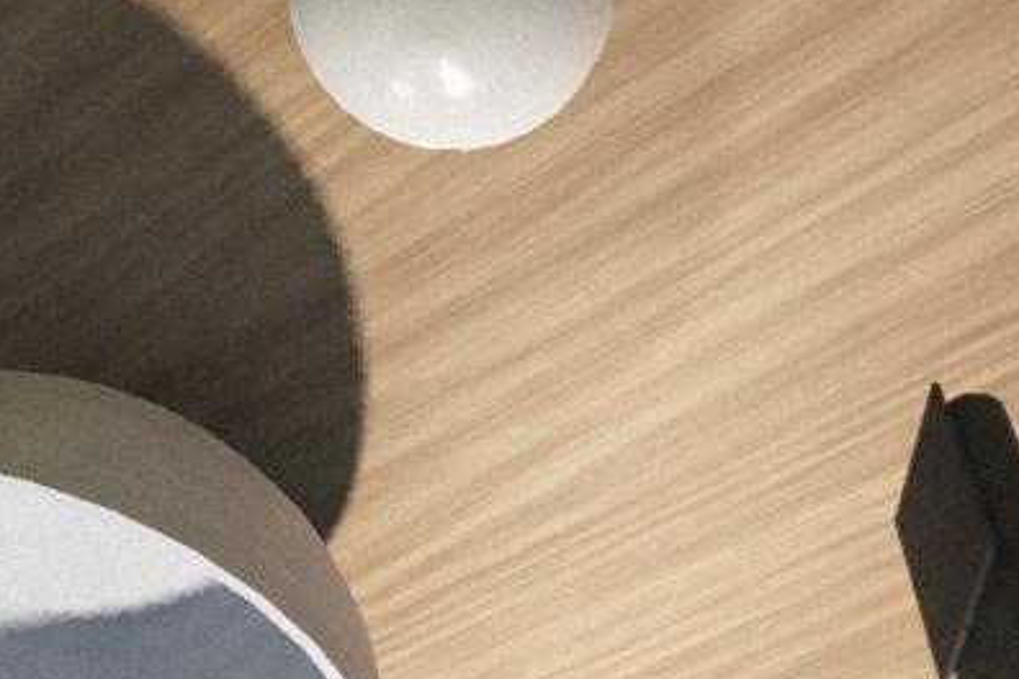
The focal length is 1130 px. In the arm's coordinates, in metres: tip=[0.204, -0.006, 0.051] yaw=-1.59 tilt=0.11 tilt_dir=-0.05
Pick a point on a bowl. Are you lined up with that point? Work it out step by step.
Bowl: at (88, 639)
Going straight down, the gripper lands at: (470, 135)
Offset right in the picture ≈ -0.123 m
Offset up in the picture ≈ -0.181 m
Picture right, in the arm's axes = (cos(yaw), sin(yaw)) = (cos(-1.59), sin(-1.59)) = (-0.019, -1.000)
Picture up, in the arm's axes = (-sin(yaw), cos(yaw)) = (1.000, -0.019)
Move = offset right × picture right + offset up × picture up = -0.123 × (-0.019, -1.000) + (-0.181) × (1.000, -0.019) = (-0.179, 0.126) m
Target = tip + move = (0.204, -0.006) + (-0.179, 0.126) = (0.025, 0.120) m
Length of the move = √((-0.179)² + 0.126²) = 0.219 m
Lined up (within 0.02 m)? 0.219 ≥ 0.02, so no
